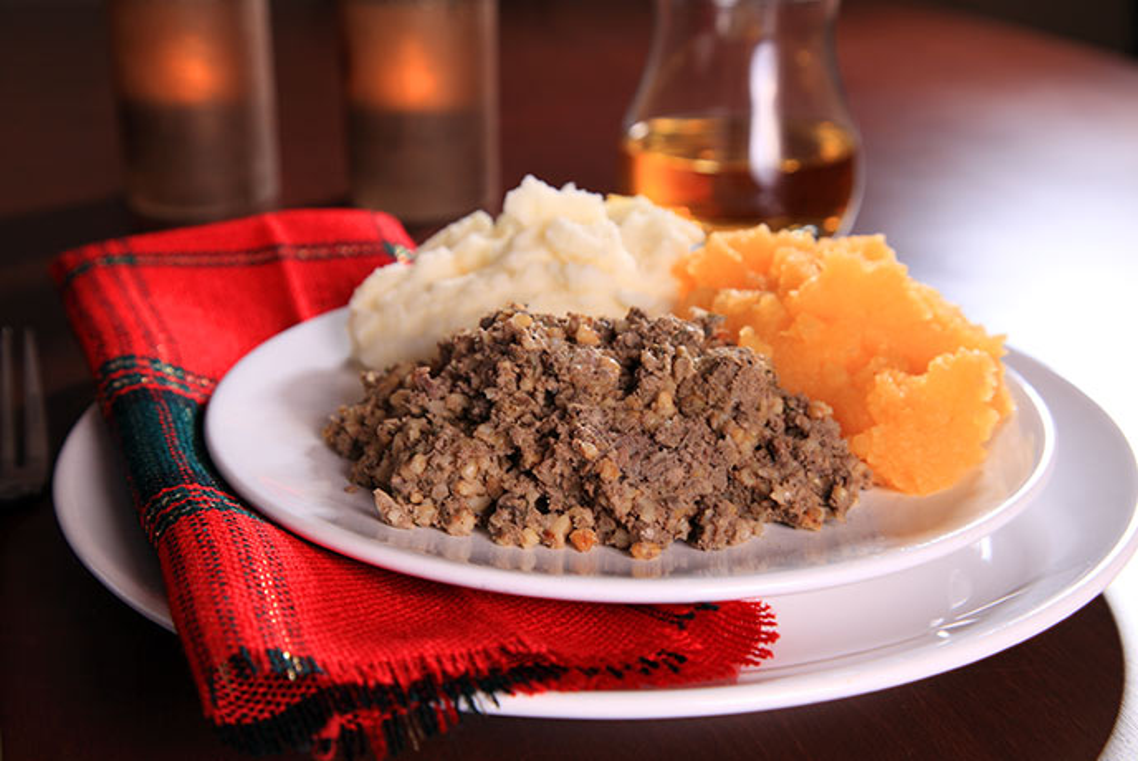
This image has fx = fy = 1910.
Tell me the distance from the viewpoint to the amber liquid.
The depth is 614 millimetres.
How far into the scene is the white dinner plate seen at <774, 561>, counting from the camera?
That's 403 millimetres.
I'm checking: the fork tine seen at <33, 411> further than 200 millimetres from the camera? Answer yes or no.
yes
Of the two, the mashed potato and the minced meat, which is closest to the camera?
Pretty sure it's the minced meat.
